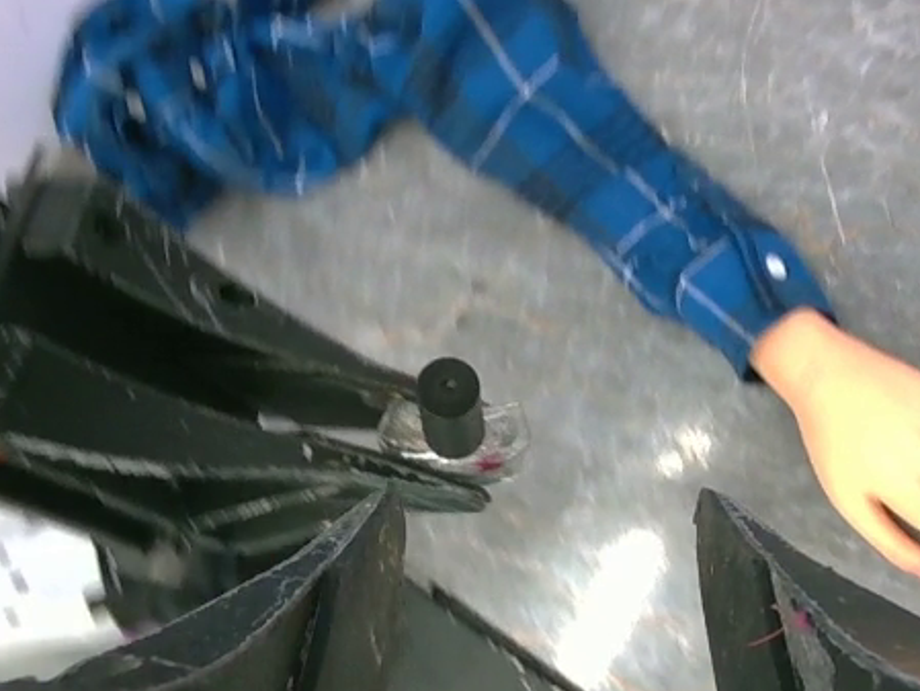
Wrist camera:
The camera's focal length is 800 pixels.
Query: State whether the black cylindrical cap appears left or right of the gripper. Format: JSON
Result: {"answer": "left"}
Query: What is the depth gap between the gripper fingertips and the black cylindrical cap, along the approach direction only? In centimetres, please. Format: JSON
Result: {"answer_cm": 3.8}
